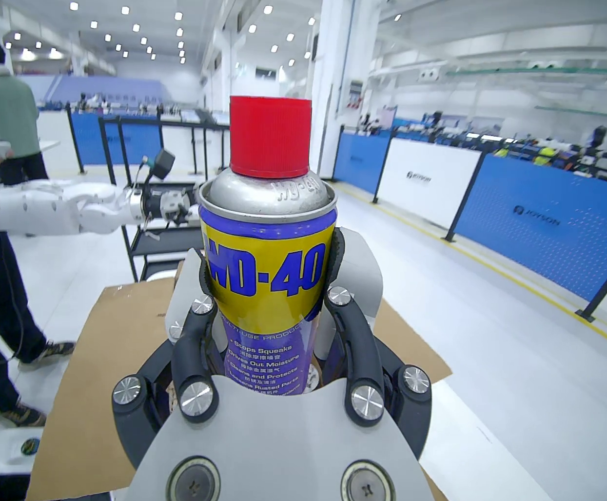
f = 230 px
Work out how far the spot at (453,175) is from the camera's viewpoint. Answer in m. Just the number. 2.744
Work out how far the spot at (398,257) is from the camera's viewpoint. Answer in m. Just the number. 2.292
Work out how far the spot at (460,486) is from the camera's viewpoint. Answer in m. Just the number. 0.336
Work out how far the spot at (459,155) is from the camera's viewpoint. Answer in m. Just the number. 2.639
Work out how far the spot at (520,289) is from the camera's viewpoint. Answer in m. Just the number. 2.043
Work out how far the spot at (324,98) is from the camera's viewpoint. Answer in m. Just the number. 3.978
